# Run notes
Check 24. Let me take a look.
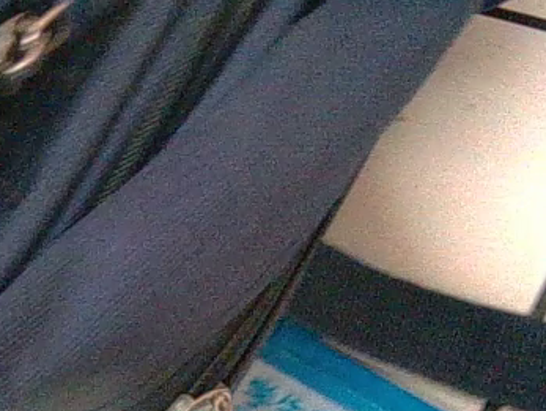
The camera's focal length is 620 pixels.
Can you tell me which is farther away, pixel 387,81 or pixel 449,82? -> Pixel 449,82
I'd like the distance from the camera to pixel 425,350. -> Around 165 millimetres
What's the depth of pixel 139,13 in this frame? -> Around 115 millimetres
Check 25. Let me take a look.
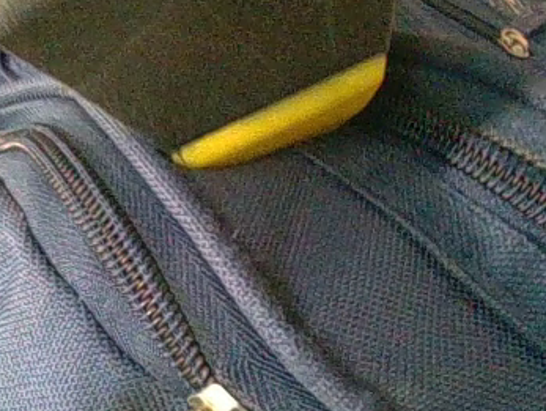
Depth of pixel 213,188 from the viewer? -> Around 100 millimetres
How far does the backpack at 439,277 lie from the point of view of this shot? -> Around 99 millimetres
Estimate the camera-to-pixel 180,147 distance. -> Around 99 millimetres
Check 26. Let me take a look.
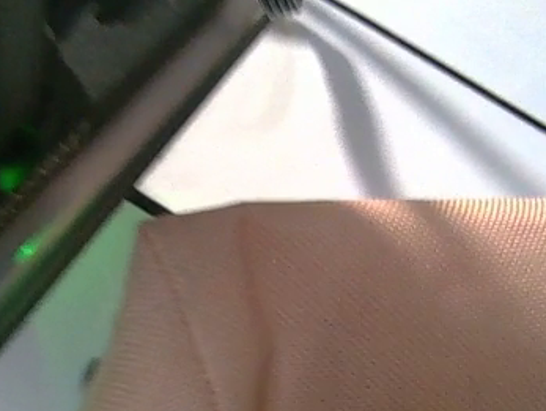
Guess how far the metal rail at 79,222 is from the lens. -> Around 134 millimetres
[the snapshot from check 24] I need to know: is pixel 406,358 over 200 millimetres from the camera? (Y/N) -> N
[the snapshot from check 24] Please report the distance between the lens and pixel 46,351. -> Around 99 millimetres
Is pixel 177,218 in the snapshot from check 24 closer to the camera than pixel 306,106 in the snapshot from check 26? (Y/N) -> Y
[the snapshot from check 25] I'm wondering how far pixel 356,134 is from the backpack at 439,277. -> Around 31 millimetres
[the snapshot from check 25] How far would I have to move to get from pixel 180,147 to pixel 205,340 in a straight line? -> Around 31 millimetres
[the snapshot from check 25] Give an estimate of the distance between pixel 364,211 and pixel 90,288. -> Around 45 millimetres
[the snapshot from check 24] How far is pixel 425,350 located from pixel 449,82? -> Around 81 millimetres
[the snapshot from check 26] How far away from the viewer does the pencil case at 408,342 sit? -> Around 115 millimetres
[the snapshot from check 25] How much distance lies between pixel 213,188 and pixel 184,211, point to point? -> Around 8 millimetres
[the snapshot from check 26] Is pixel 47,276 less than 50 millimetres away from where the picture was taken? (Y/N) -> N
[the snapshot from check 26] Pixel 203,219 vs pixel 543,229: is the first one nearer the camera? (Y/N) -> Y
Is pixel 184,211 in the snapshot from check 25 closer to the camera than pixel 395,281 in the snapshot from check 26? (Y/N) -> Y
